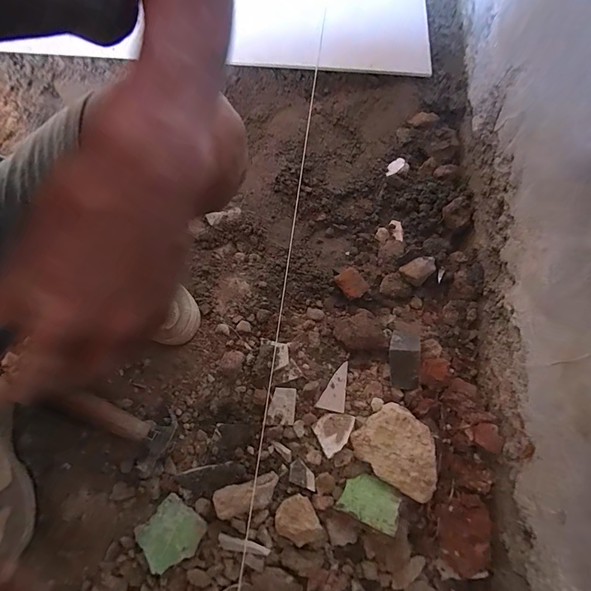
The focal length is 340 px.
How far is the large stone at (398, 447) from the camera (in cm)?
50.8
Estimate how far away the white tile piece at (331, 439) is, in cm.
53.7
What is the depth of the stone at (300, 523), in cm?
47.9
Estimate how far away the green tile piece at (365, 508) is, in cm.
48.6
